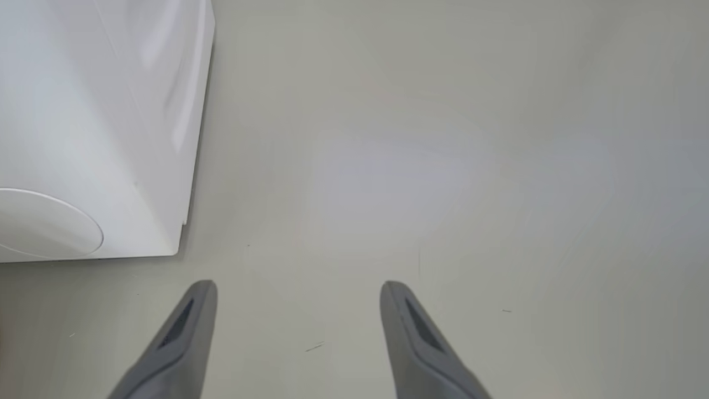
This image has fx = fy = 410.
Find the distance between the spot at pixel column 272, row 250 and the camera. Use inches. 15.9 inches
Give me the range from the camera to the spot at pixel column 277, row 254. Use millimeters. 403 millimeters
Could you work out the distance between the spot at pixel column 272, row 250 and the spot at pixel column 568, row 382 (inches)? 10.6 inches
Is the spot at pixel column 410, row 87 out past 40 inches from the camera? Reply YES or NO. NO
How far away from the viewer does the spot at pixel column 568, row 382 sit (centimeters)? 35.3 centimeters
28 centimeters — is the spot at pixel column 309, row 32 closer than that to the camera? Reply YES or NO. NO
